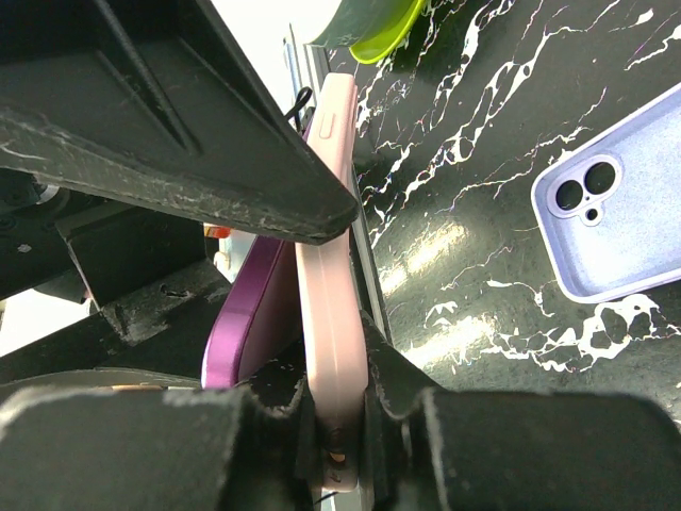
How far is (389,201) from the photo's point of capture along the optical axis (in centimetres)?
37.8

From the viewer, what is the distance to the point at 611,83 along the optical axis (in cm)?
20.9

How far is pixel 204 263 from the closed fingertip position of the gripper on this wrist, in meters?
0.076

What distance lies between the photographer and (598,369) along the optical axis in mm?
206

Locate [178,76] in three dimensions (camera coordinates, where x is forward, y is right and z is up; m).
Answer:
(0.097, -0.039, 0.043)

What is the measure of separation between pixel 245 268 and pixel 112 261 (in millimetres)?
89

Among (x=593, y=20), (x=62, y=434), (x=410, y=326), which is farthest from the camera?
(x=410, y=326)

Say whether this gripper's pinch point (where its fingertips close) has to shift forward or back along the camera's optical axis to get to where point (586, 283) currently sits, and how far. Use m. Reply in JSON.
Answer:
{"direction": "forward", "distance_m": 0.061}

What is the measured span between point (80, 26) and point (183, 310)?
0.354 feet

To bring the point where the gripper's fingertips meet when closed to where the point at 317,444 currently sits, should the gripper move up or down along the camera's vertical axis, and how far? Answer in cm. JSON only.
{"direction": "down", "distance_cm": 1.9}

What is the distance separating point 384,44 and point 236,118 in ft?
1.065

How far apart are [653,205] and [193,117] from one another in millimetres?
196

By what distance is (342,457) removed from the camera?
0.088 metres

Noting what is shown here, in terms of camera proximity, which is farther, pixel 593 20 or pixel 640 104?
pixel 593 20

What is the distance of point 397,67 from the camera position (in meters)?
0.380

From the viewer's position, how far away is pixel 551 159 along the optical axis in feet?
0.774

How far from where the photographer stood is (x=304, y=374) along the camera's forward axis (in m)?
0.087

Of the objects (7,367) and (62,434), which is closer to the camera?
(62,434)

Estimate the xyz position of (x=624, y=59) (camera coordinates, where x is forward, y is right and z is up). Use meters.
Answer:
(0.204, 0.138, 0.099)

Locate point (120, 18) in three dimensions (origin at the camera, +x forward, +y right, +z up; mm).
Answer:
(96, -52, 56)

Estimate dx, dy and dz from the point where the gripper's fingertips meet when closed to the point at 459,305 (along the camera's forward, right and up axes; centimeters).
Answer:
(14.5, 8.3, -1.2)

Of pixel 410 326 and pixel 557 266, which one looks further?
pixel 410 326

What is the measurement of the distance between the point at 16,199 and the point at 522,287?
0.794 ft

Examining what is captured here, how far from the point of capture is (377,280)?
38.9 centimetres

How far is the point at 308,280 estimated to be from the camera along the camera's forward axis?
90mm

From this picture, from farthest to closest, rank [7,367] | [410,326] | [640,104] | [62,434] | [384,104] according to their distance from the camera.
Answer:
[384,104] → [410,326] → [640,104] → [7,367] → [62,434]

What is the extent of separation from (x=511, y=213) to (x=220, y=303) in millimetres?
183
